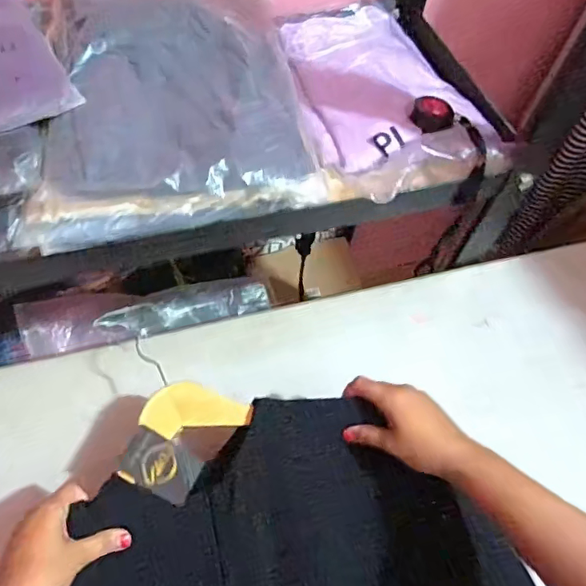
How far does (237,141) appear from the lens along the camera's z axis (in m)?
0.556

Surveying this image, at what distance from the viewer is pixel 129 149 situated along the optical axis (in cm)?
53.1

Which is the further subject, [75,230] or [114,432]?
[114,432]

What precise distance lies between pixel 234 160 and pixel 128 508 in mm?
375

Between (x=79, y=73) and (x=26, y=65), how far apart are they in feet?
0.194

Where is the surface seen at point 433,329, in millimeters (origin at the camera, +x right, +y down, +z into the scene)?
(206, 52, 805)

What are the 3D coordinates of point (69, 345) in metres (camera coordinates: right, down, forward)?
(-0.448, 0.105, 0.997)

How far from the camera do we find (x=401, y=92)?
72.0cm

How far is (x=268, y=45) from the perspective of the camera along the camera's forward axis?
63.8 centimetres

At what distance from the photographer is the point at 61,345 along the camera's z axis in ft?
3.247

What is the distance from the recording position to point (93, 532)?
500mm

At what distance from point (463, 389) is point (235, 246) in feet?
2.067

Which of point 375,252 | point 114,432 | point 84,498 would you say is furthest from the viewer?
point 375,252

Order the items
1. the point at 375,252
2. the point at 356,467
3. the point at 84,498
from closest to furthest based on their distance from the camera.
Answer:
the point at 84,498 < the point at 356,467 < the point at 375,252

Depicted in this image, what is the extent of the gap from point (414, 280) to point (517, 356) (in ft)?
0.558

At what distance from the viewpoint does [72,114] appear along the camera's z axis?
0.543 m

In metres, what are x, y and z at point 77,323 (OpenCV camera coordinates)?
(-0.441, 0.061, 1.012)

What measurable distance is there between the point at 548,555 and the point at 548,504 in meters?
0.037

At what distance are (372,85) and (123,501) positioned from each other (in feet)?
2.029

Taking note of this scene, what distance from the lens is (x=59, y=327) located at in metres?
0.993

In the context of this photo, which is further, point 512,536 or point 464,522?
point 464,522

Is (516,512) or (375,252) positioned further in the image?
(375,252)

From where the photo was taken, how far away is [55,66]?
1.813 ft
